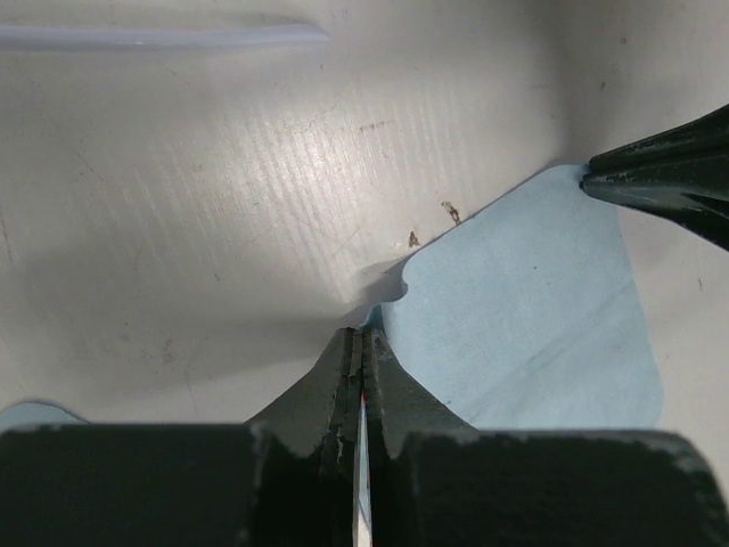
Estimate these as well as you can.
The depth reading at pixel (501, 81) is 15.3 centimeters.
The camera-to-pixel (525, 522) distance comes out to 2.9 centimeters.
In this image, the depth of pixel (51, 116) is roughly 11.3 centimeters.
